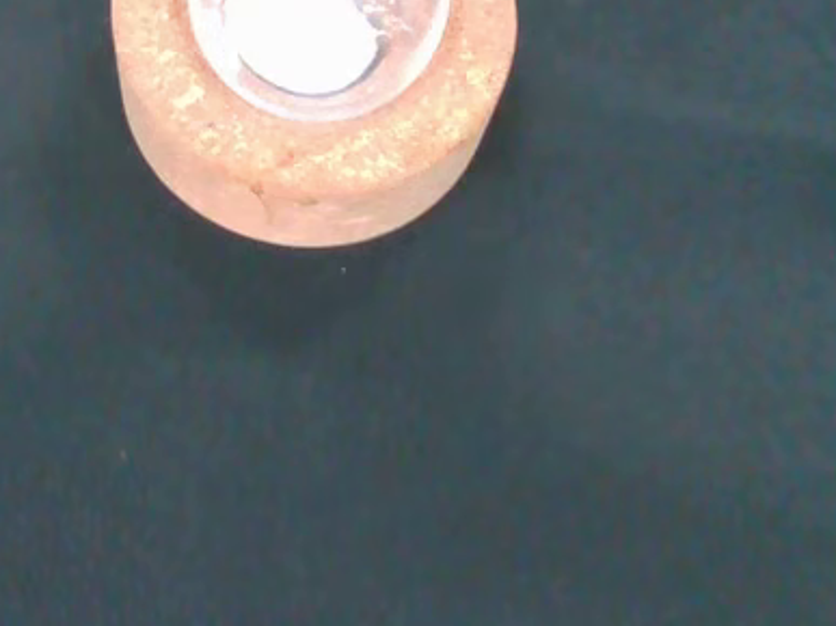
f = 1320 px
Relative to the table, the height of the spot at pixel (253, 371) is zero inches.
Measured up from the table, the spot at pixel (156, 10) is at one inch.
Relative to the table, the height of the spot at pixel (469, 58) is one inch.
